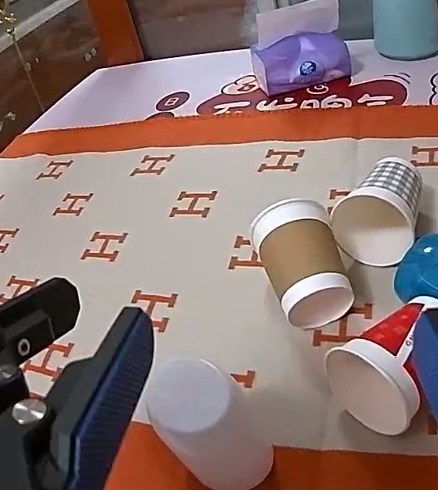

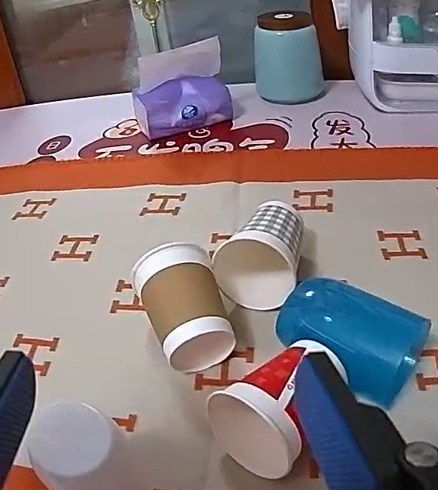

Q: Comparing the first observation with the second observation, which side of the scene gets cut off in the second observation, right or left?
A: left
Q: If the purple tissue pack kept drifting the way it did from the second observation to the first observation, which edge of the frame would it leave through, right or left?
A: right
